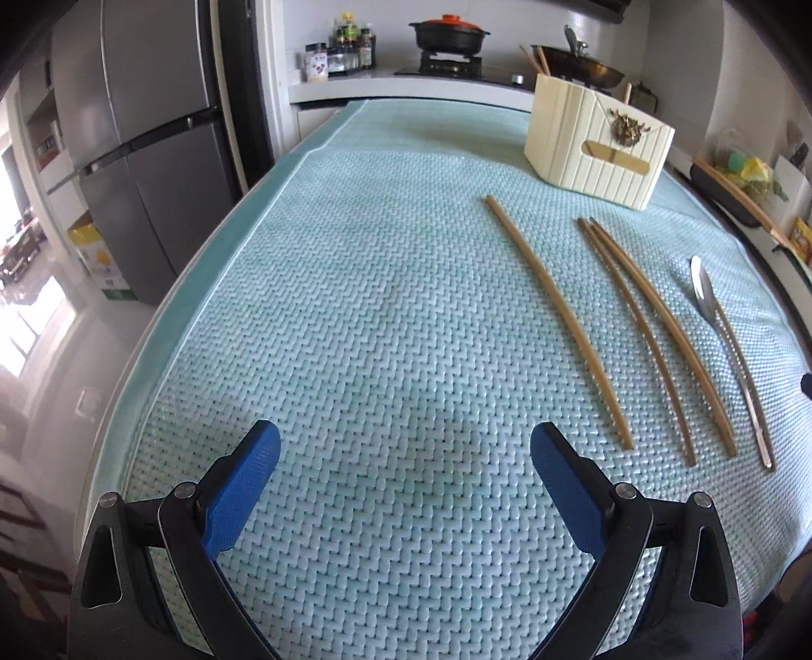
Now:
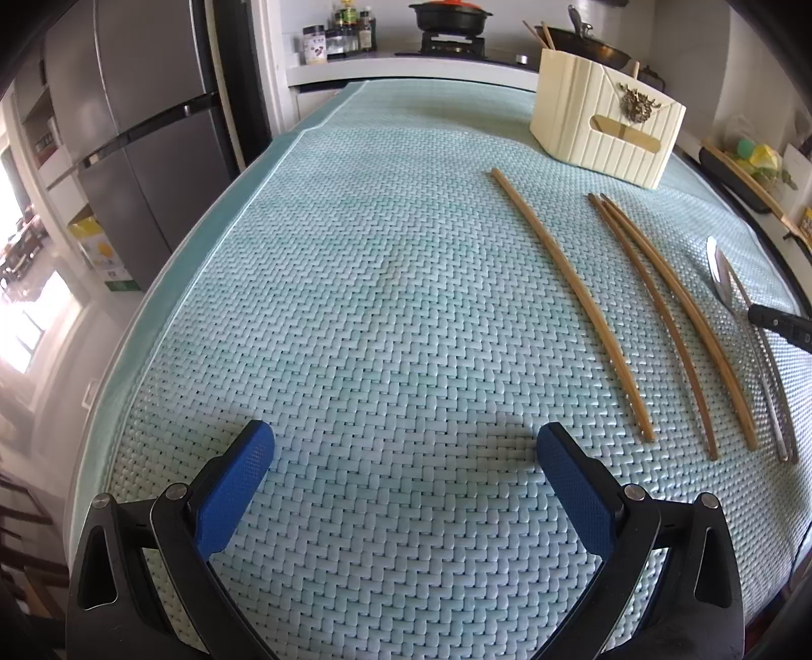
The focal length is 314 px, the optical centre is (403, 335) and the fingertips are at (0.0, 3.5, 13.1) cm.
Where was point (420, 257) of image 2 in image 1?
[420, 282]
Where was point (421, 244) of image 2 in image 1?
[421, 270]
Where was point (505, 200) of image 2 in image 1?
[498, 227]
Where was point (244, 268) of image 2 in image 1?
[256, 288]
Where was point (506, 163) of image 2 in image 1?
[500, 188]
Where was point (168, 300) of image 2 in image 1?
[182, 316]
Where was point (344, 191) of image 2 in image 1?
[348, 216]
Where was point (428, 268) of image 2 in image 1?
[427, 293]
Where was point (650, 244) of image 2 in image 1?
[635, 266]
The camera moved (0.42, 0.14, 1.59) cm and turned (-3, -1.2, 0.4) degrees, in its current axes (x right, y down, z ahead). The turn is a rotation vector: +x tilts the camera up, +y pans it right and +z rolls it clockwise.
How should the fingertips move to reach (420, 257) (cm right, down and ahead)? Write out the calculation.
In image 1: (420, 282)
Lens distortion: small
Without the rotation = (420, 282) rotated by (3, 1.2, -0.4) degrees = (426, 265)
Parallax in y = 265 - 257 = 8 px, too small to triangulate
Depth by eye ≈ 17.0 cm
Right of the camera ≈ 0.9 cm
Down from the camera ≈ -4.4 cm
Offset = (right, down, depth) - fingertips = (0.9, -4.4, 17.0) - (0.0, 3.5, 13.1) = (0.9, -7.9, 3.9) cm
Between the fingers? no
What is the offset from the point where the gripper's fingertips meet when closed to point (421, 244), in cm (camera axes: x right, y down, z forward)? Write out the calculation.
In image 1: (421, 270)
Lens distortion: small
Without the rotation = (421, 270) rotated by (3, 1.2, -0.4) degrees = (427, 252)
Parallax in y = 252 - 244 = 8 px, too small to triangulate
Depth by eye ≈ 17.6 cm
Right of the camera ≈ 1.1 cm
Down from the camera ≈ -5.3 cm
Offset = (right, down, depth) - fingertips = (1.1, -5.3, 17.6) - (0.0, 3.5, 13.1) = (1.1, -8.8, 4.5) cm
Between the fingers? no
